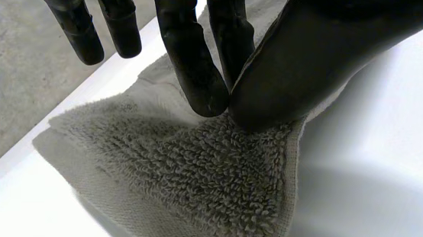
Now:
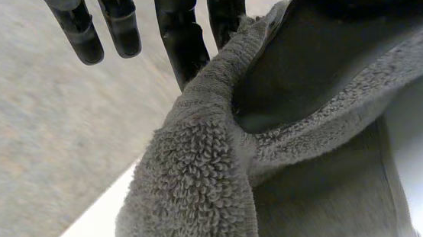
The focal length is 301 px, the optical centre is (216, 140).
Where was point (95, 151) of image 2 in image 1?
[16, 85]
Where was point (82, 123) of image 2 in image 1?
out of view
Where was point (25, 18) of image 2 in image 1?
out of view
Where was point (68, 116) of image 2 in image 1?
out of view
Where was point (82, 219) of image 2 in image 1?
[5, 157]
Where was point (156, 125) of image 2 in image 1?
hidden
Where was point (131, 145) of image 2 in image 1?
[59, 81]
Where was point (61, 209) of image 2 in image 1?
out of view
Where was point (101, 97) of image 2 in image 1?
[19, 24]
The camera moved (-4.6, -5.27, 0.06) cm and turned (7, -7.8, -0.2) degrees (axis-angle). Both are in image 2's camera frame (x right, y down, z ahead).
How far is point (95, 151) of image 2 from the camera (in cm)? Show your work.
Same point in image 1: (16, 85)
Lens distortion: small
Without the rotation = (16, 85) rotated by (-7, 7.8, 0.2) degrees = (73, 124)
Shift in y = 124 - 151 = -27 px
Pixels from centre = 124 - 140 = -16 px
Depth = (focal length · move down - pixels from centre · move ahead) / shift = (301 · (-5.27) - (-16) · 0.06) / (-27) = (-1586.27 - (-0.96)) / (-27) = -1585.31 / (-27) = 58.7 cm
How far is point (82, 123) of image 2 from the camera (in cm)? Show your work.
Same point in image 1: out of view, so can't triangulate
Estimated depth ≈ 57.0 cm
